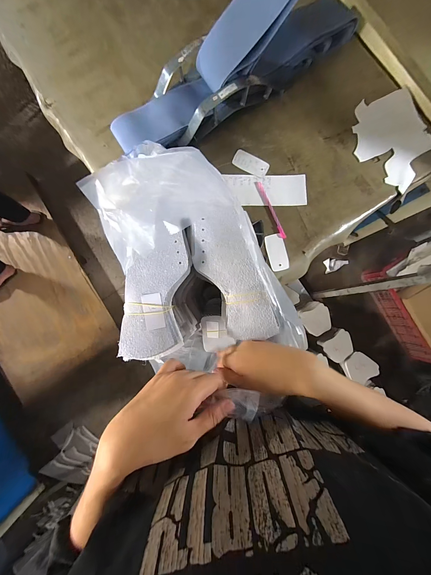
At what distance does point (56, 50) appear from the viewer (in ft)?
2.243

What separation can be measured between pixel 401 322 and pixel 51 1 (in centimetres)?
199.2

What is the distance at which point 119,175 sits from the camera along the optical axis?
221 millimetres

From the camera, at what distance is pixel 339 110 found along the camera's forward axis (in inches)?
28.34

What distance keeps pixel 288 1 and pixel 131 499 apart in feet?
2.994

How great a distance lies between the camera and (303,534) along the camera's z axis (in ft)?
0.550

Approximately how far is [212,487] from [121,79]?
0.950 metres

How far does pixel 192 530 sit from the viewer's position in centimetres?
18.6

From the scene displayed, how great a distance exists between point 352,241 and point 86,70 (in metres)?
1.398

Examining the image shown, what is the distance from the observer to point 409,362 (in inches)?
54.62

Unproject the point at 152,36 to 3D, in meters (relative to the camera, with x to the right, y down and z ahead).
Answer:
(-0.189, -0.752, 0.690)

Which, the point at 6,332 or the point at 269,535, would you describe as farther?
the point at 6,332

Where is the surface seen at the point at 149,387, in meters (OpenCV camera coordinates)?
(-0.079, 0.119, 0.272)

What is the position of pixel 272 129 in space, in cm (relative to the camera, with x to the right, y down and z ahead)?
(17.0, -46.7, 68.1)

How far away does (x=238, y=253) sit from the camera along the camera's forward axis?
0.329 meters

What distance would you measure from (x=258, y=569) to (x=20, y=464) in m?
1.514

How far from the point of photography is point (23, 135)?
1528 millimetres

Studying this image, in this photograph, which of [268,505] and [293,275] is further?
[293,275]

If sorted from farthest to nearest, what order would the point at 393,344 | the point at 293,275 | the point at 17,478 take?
the point at 393,344 > the point at 17,478 > the point at 293,275

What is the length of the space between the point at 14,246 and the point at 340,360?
6.083ft

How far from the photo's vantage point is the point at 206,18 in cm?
72.3

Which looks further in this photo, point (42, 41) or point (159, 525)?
point (42, 41)

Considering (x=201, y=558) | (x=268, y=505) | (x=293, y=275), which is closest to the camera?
(x=201, y=558)
